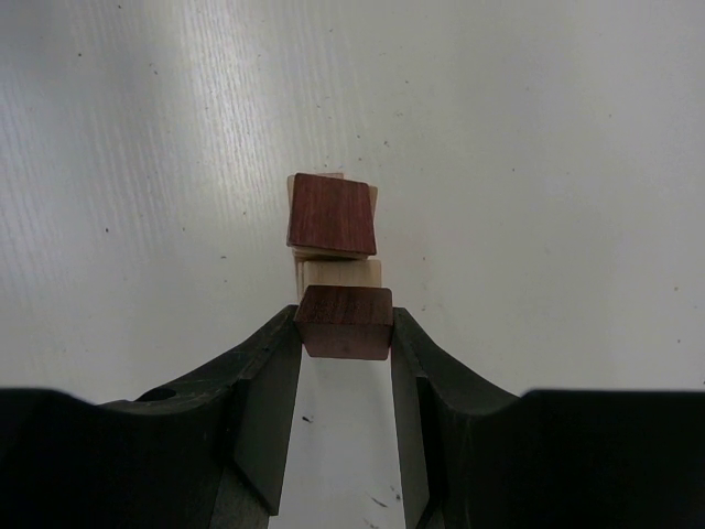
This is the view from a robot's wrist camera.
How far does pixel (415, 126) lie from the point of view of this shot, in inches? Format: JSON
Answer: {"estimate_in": 10.0}
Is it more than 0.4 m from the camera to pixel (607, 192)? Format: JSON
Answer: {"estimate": false}
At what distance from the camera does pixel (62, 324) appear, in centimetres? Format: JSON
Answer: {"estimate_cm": 22.0}
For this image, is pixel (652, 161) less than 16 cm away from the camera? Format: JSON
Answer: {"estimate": false}
